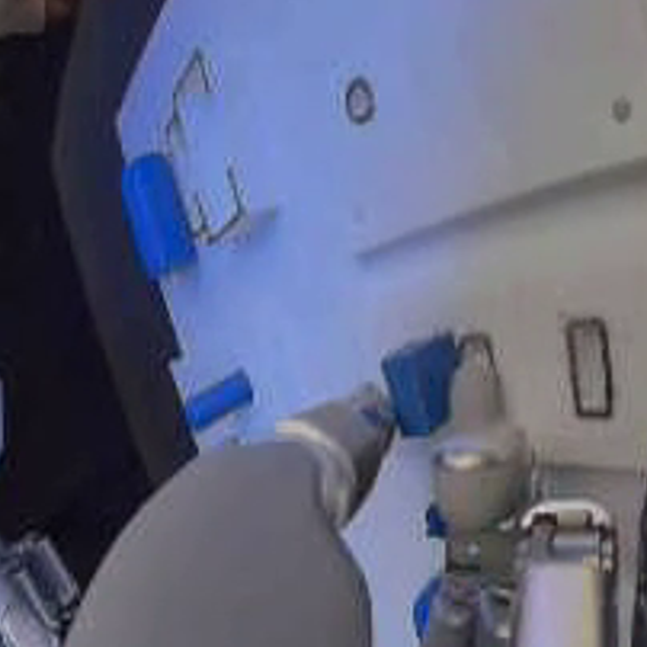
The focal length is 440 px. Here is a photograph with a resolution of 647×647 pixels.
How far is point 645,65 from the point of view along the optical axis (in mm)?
85

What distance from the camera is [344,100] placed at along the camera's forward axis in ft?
0.509

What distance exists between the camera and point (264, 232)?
212 mm

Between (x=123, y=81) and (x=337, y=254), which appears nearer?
(x=337, y=254)

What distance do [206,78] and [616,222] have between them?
18.1cm

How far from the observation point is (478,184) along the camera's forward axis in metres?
0.123

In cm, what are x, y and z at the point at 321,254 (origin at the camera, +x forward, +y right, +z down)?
(18.4, -0.1, -2.3)

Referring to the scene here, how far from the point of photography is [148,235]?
258 millimetres

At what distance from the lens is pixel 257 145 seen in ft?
0.638

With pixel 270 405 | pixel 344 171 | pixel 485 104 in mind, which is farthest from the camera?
pixel 270 405

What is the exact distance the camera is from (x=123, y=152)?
0.329 m

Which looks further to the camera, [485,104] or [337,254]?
[337,254]

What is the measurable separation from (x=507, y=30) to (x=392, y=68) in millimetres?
40

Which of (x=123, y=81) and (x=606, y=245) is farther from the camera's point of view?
(x=123, y=81)

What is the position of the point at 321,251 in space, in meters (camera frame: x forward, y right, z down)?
(0.183, -0.001, -0.024)

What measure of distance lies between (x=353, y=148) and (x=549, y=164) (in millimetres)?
71

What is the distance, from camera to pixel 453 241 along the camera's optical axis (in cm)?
13.8

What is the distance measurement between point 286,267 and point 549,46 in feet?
0.438

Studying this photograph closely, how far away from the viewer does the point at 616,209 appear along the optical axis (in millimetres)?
98

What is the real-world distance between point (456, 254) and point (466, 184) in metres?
0.020

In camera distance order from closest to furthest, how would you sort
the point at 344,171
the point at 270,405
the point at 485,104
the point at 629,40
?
1. the point at 629,40
2. the point at 485,104
3. the point at 344,171
4. the point at 270,405

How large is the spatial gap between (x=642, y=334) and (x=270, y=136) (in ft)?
0.516

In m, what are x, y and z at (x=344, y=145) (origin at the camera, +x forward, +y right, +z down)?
(0.160, 0.007, -0.053)
